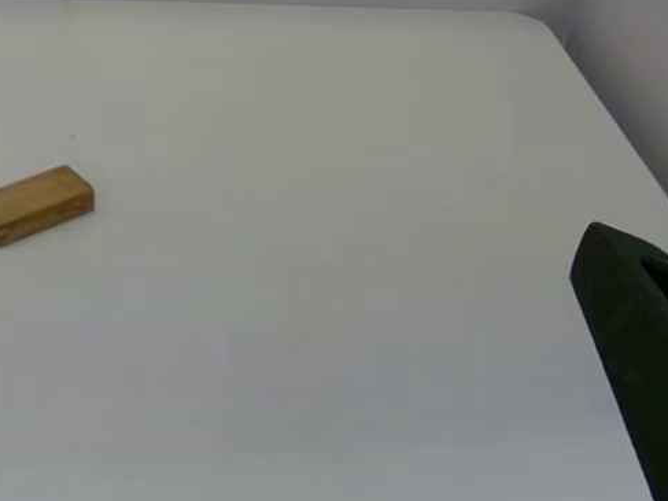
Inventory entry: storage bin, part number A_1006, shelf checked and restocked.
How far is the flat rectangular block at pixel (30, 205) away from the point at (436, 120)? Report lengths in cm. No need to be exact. 30 centimeters
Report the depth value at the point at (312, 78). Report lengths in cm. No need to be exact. 66 centimeters
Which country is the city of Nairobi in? Kenya
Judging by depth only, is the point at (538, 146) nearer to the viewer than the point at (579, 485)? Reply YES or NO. NO
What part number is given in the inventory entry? A_1006
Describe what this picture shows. A brown block lies at the left edge of a mostly empty white tabletop, with a dark gripper finger reaching in from the right.
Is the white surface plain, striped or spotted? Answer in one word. Plain
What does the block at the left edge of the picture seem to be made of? Wood
